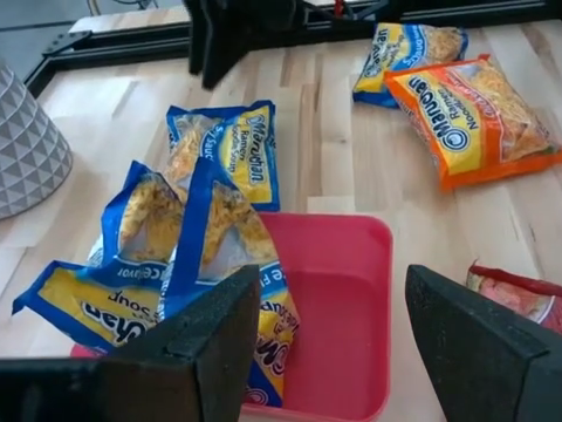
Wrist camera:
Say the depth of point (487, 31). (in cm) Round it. ~48 centimeters
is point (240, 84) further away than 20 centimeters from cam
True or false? true
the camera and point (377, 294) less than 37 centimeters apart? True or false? true
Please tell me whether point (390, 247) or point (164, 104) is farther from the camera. point (164, 104)
